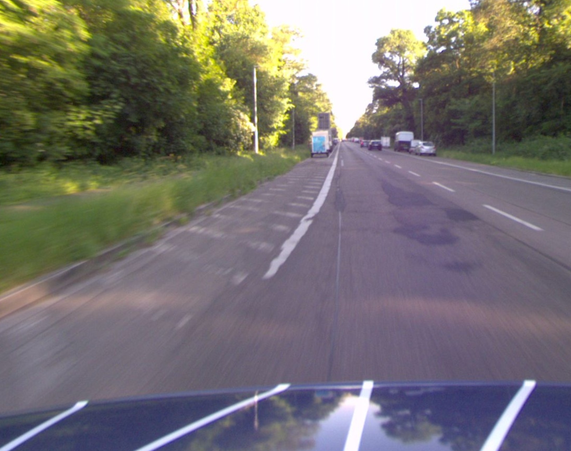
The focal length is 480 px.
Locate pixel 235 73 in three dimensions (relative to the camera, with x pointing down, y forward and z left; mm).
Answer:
(-15484, 48346, 4834)

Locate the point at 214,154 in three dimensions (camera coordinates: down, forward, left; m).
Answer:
(-4.74, 32.09, 4.38)

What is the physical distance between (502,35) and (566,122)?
8.97 m

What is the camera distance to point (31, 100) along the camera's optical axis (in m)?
14.2

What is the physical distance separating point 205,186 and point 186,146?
37.3ft

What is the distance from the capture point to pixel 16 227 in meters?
7.02

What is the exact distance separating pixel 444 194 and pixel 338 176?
9.02m

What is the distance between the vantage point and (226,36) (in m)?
52.9

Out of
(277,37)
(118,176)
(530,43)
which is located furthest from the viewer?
(277,37)

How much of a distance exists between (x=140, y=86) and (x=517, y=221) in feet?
51.5

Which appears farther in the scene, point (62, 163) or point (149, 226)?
point (62, 163)

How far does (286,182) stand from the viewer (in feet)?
64.8

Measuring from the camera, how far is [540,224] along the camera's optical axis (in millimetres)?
7775

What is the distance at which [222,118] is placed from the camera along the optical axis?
30.0m

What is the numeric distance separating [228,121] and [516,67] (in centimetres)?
2501

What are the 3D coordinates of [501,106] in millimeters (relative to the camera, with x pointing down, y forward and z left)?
(-11478, 43072, -21363)

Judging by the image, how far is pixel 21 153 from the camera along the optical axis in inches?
576

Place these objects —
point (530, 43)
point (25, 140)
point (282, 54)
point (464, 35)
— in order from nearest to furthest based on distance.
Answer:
point (25, 140) → point (530, 43) → point (464, 35) → point (282, 54)

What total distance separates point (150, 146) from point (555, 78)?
30.1 metres

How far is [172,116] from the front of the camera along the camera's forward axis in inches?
787

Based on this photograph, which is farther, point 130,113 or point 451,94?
point 451,94

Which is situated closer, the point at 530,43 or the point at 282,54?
the point at 530,43

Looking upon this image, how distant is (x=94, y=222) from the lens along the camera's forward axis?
305 inches
